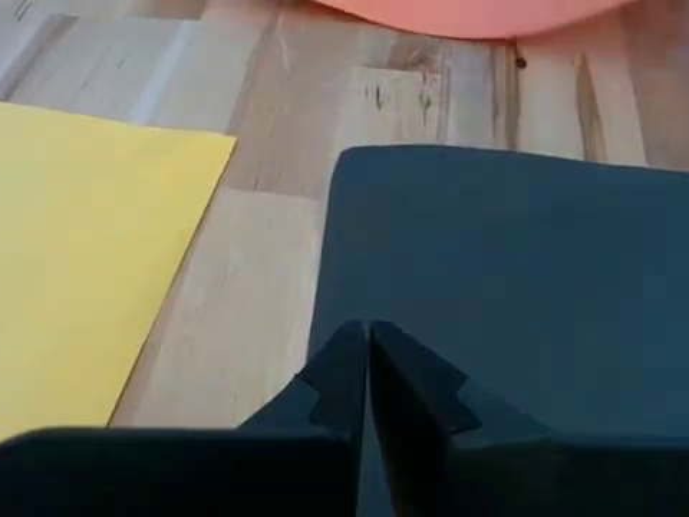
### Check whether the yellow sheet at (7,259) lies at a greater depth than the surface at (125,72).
No

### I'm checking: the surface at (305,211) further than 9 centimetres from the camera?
Yes

